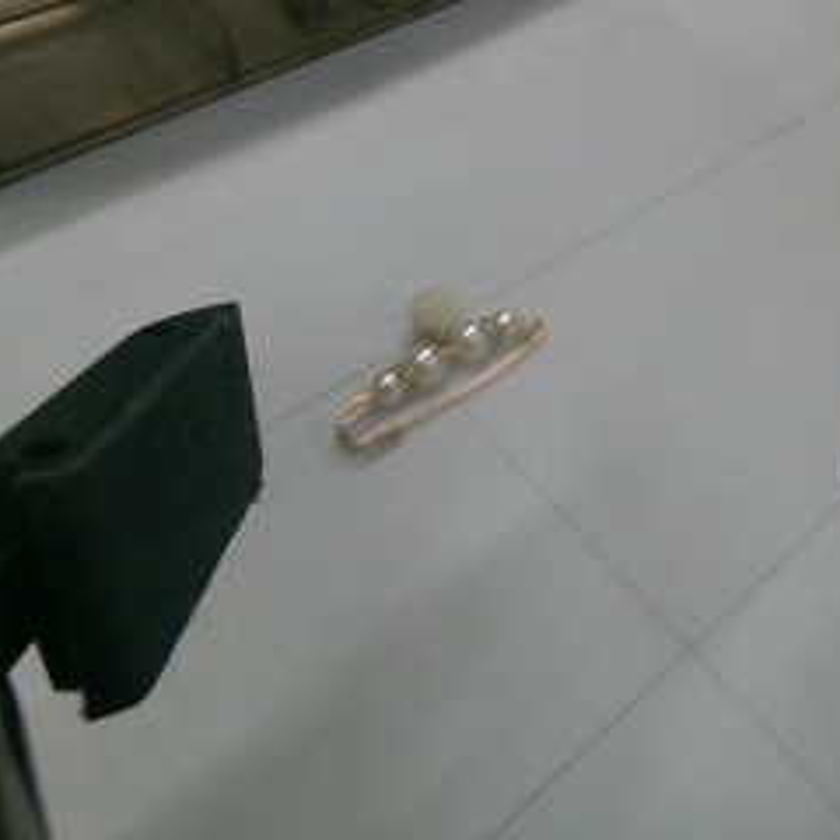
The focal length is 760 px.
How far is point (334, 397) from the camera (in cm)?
17.4
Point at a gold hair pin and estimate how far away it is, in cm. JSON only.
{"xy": [467, 355], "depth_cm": 18.0}
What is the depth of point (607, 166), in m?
0.227
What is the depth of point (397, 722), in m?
0.137
